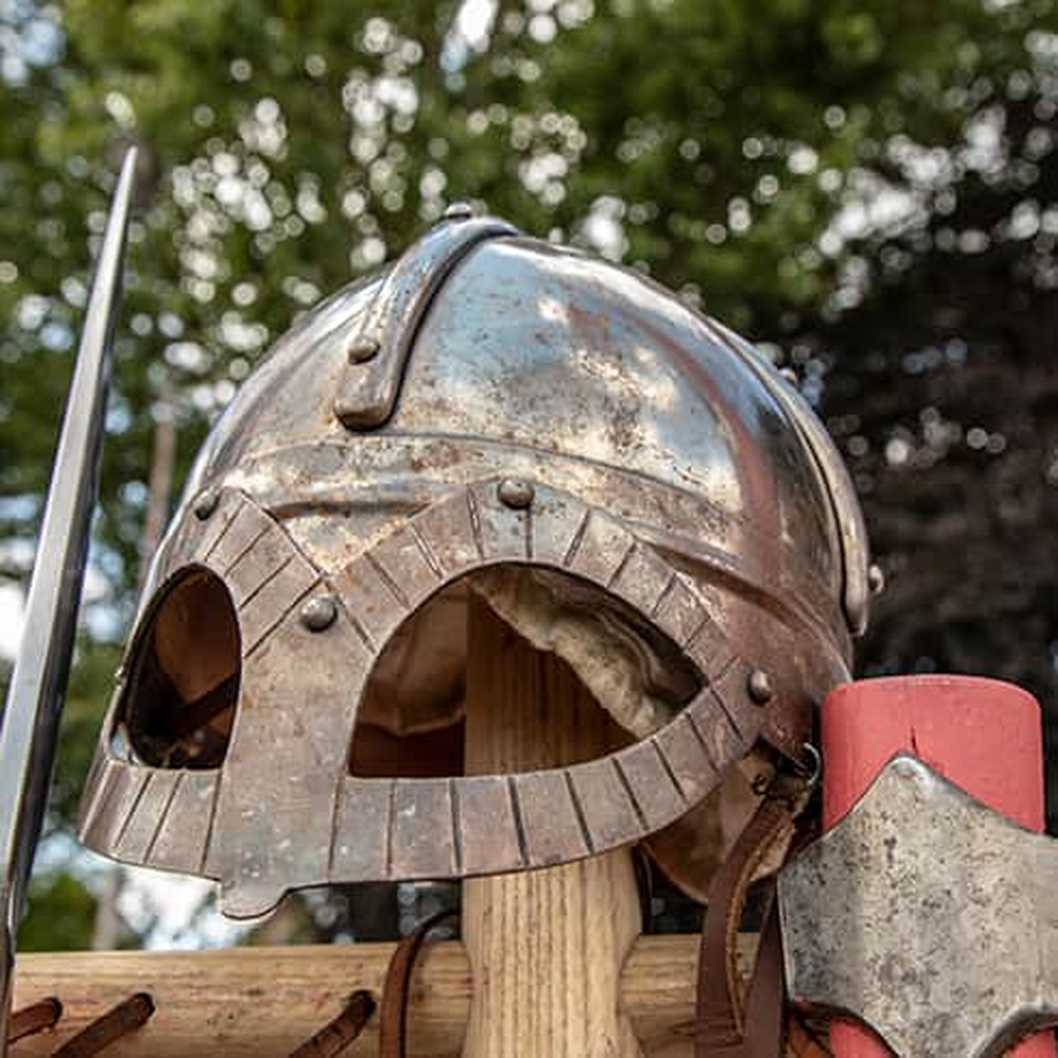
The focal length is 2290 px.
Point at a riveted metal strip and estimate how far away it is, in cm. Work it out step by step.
Pixel: (402, 320)
Opposite edges: (342, 422), (463, 221)
Span in the image = sqrt((463 - 342)^2 + (422 - 221)^2) = 235 px
Actual span ≈ 7.8 cm
Distance from the camera = focal length * actual span / span in the image = 2290 * 7.8 / 235 = 76.0 cm
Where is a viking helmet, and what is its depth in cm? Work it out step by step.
Pixel: (508, 510)
Opposite edges: (87, 795), (799, 400)
Span in the image = sqrt((799 - 87)^2 + (795 - 400)^2) = 814 px
Actual span ≈ 26.3 cm
Distance from the camera = focal length * actual span / span in the image = 2290 * 26.3 / 814 = 74.0 cm
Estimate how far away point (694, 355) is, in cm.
79.1
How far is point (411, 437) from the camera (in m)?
0.73
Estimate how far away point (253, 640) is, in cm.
70.8
